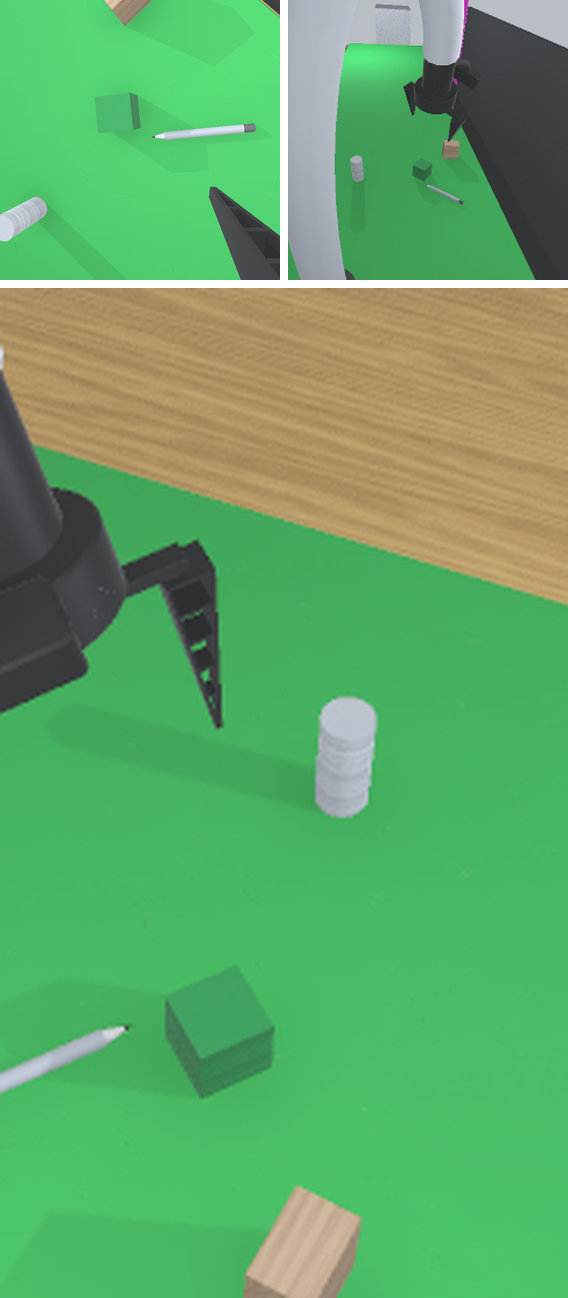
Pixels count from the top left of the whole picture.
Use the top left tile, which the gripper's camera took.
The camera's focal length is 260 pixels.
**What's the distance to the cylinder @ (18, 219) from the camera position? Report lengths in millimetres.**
289

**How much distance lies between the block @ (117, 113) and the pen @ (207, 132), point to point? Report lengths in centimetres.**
9.9

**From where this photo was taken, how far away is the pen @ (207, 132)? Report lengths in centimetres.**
28.2

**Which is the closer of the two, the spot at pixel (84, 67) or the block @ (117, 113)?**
block @ (117, 113)

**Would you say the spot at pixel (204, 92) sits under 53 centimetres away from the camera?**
yes

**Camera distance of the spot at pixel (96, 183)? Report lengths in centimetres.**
32.5

